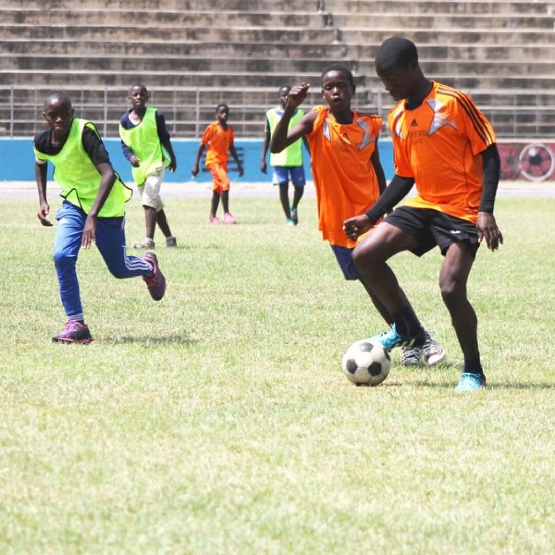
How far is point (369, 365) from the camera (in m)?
13.63
